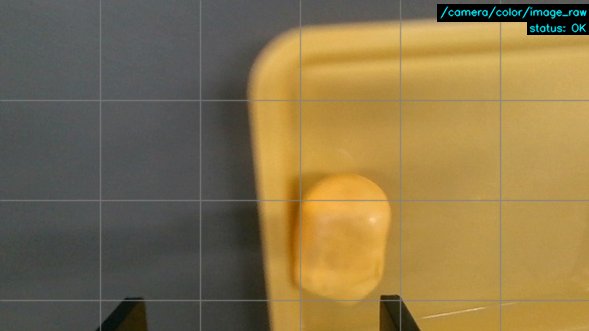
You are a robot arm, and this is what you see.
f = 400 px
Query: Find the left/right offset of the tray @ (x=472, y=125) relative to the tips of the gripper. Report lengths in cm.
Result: 13.9 centimeters to the right
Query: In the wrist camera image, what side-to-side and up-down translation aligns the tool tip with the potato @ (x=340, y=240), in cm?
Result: 4.1 centimeters to the right, 1.3 centimeters up
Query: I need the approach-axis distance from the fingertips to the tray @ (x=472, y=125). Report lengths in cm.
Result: 12.4 centimeters
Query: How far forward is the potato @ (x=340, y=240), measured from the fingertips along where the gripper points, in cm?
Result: 8.0 centimeters
